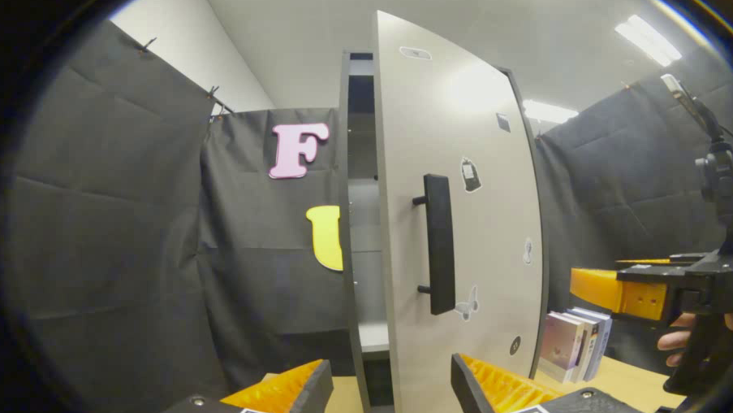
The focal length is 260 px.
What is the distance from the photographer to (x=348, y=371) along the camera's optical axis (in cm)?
93.1

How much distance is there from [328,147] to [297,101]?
2.319 metres

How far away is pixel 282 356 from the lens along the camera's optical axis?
92.3 centimetres

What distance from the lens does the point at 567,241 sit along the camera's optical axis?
38.22 inches

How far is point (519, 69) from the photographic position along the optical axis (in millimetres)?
2082

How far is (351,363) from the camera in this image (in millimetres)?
939

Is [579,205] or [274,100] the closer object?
[579,205]

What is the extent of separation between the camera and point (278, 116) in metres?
1.271

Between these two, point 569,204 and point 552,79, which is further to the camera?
point 552,79

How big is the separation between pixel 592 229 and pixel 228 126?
1.953 m

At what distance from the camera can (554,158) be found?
1.136m

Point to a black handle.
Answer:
(440,245)

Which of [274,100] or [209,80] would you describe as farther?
[274,100]

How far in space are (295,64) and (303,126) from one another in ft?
5.728

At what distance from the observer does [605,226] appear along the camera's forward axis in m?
0.857

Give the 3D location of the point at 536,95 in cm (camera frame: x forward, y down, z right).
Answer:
(242.5, -162.3, 204.0)

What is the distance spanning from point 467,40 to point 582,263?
233.7cm

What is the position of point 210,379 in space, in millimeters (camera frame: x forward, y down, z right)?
(707, 793, -693)
